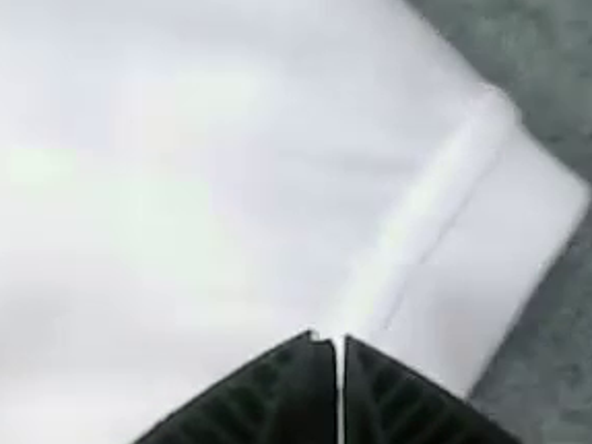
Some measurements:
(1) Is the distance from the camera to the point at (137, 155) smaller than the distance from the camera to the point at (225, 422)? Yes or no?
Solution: no
